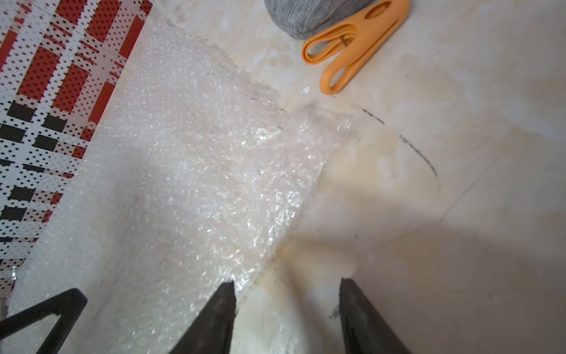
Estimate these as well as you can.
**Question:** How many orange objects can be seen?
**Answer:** There is one orange object.

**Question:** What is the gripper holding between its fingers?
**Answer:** Nothing

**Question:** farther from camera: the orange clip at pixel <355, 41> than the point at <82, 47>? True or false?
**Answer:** false

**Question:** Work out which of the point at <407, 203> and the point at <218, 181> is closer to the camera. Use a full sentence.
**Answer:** The point at <407, 203> and the point at <218, 181> differ in depth, and the closer of them is the point at <407, 203>.

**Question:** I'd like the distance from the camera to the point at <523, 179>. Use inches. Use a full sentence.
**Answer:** Relative to the camera, the point at <523, 179> sits at a depth of 3.1in.

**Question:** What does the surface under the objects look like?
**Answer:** Cream, marble-like surface

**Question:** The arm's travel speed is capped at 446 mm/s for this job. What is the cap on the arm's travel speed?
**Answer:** 446 mm/s

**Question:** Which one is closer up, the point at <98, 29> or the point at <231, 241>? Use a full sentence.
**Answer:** Comparing how far the point at <98, 29> and the point at <231, 241> are from the camera, the nearer is the point at <231, 241>.

